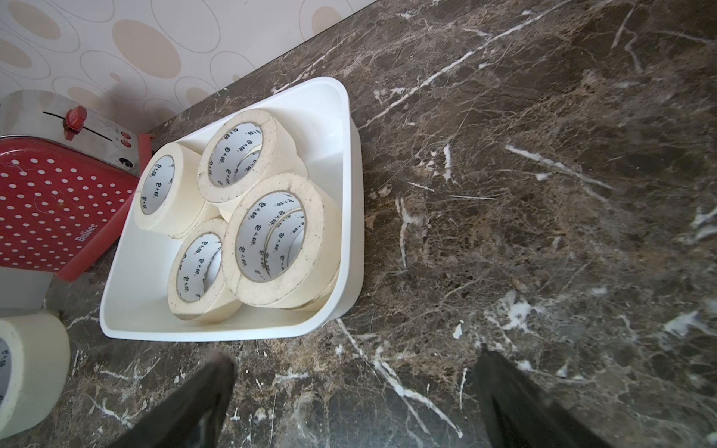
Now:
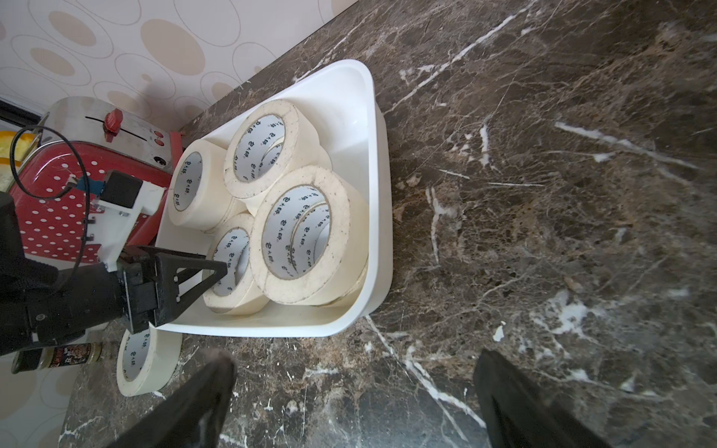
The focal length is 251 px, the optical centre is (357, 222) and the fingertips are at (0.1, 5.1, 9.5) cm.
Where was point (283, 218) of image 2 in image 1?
[258, 223]
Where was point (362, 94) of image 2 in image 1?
[338, 110]
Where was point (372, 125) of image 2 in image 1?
[347, 139]
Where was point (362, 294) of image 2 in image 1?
[333, 295]
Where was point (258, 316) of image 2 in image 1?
[229, 322]
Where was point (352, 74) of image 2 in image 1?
[329, 91]
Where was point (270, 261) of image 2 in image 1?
[243, 265]
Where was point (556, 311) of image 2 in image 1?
[505, 309]
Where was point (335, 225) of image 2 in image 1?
[309, 229]
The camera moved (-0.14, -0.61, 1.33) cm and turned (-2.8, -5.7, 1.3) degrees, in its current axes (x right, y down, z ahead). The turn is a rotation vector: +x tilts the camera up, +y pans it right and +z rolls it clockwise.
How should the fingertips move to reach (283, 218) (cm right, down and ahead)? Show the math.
Same point in image 1: (258, 223)
Lens distortion: small
With the camera's turn undone = (258, 223) rotated by (2.8, 5.7, -1.3) degrees = (286, 213)
Disparity in y = 213 − 218 = -5 px, too small to triangulate
Estimated depth ≈ 25.3 cm
Right of the camera = (x − centre x) × depth / focal length = (283 − 357) × 25.3 / 251 = -7.5 cm
Down from the camera = (y − centre y) × depth / focal length = (218 − 222) × 25.3 / 251 = -0.4 cm
Offset = (right, down, depth) − fingertips = (-7.5, -0.4, 25.3) − (0.1, 5.1, 9.5) = (-7.6, -5.5, 15.8) cm
Would closing now pinch that exact spot? no
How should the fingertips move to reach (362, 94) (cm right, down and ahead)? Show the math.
Same point in image 1: (338, 110)
Lens distortion: small
With the camera's turn undone = (338, 110) rotated by (2.8, 5.7, -1.3) degrees = (360, 96)
Disparity in x = 360 − 362 = -2 px, too small to triangulate
Estimated depth ≈ 28.0 cm
Right of the camera ≈ 0.5 cm
Down from the camera ≈ -13.3 cm
Offset = (right, down, depth) − fingertips = (0.5, -13.3, 28.0) − (0.1, 5.1, 9.5) = (0.4, -18.4, 18.5) cm
Would closing now pinch that exact spot? no
